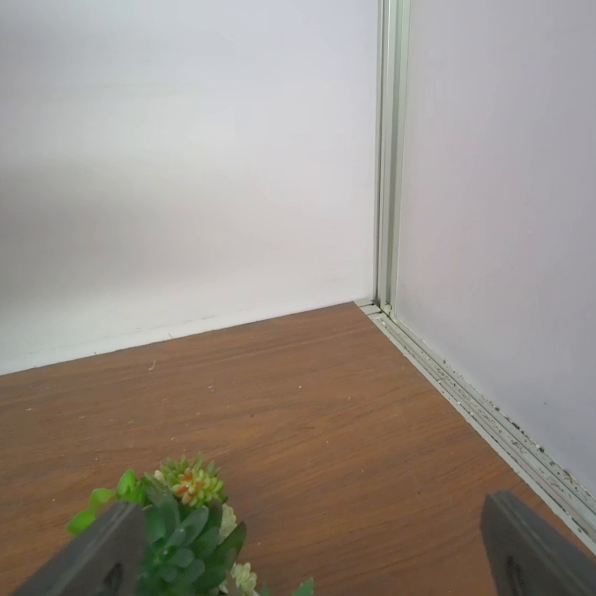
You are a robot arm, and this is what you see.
What's the left-right, up-down, front-back correction to get the jaws on the small potted plant at (185,522) (mm)?
Answer:
left by 58; down by 81; forward by 53
